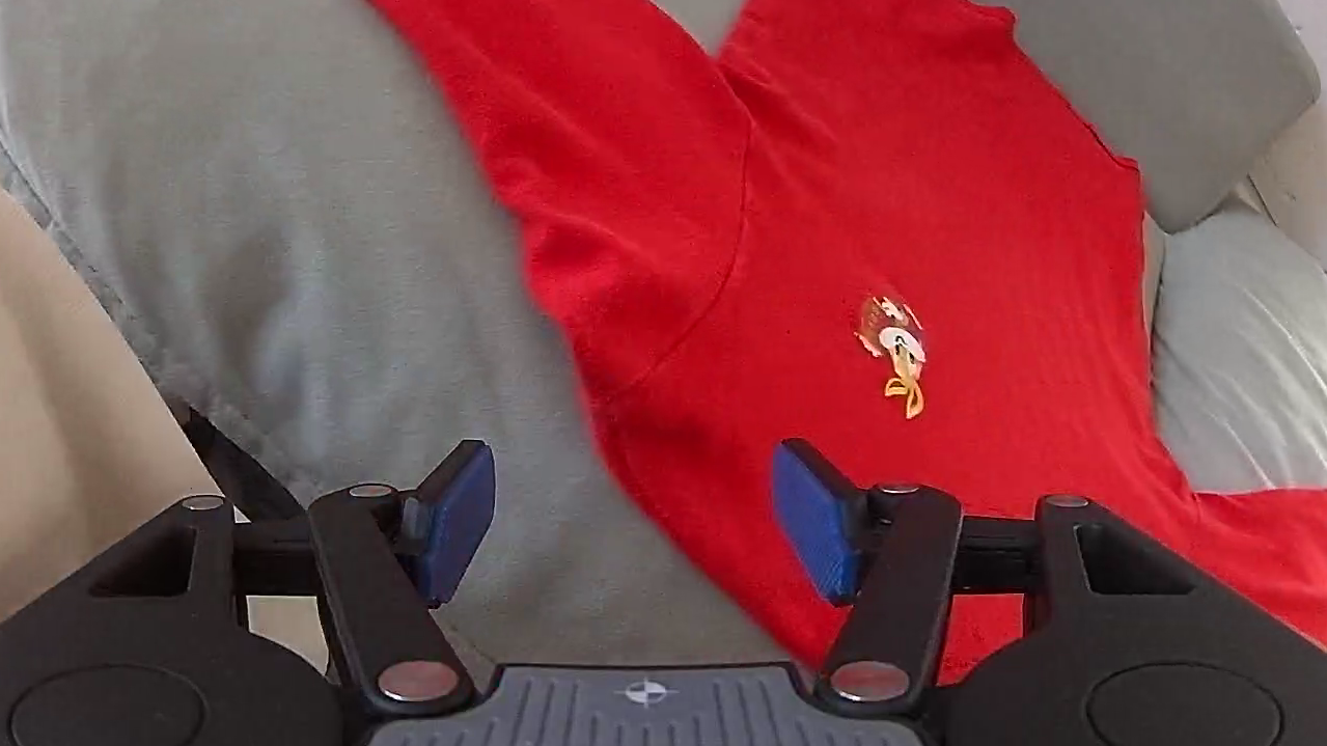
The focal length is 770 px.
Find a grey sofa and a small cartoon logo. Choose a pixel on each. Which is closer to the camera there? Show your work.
Grey sofa: pixel (122, 40), depth: about 17.7 cm
Small cartoon logo: pixel (895, 352), depth: about 27.3 cm
Depths: 17.7 < 27.3
Closer to the camera: grey sofa
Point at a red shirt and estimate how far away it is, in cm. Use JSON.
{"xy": [859, 186], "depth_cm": 32.9}
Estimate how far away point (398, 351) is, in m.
0.189
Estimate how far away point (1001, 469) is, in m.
0.274
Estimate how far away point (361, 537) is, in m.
0.084
